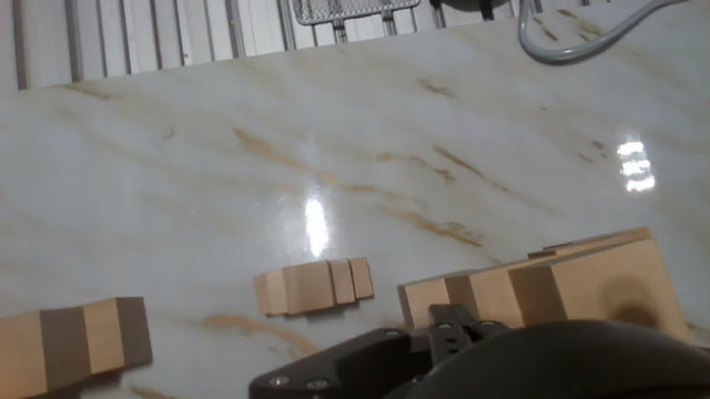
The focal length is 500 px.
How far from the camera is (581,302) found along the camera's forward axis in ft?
0.789

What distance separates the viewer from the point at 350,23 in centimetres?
44.8

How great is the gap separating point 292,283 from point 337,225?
0.106 metres

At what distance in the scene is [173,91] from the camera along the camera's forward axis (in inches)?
16.91

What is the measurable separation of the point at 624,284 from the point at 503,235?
0.178 metres

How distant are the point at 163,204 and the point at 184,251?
43 mm

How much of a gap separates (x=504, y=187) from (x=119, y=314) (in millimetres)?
314

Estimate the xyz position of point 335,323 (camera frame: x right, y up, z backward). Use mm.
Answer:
(-21, -98, -403)

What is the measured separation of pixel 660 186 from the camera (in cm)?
43.3

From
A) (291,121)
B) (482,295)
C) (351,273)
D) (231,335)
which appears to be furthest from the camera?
(291,121)

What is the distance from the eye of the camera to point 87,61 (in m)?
0.432

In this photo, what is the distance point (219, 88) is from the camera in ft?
1.416

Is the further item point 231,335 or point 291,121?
point 291,121

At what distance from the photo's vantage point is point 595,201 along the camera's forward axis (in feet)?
1.407

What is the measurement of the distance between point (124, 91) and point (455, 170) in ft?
0.948

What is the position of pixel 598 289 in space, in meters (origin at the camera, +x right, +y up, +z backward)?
(0.114, -0.042, -0.242)

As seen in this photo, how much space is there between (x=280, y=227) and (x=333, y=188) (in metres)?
0.055

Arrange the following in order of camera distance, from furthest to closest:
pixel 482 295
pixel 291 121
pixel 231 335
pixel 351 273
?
1. pixel 291 121
2. pixel 231 335
3. pixel 351 273
4. pixel 482 295

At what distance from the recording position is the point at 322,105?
0.433 meters

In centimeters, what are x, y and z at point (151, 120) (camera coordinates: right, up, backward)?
(-17.7, 6.9, -42.4)

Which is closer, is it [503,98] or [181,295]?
[181,295]

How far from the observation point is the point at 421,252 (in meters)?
0.416
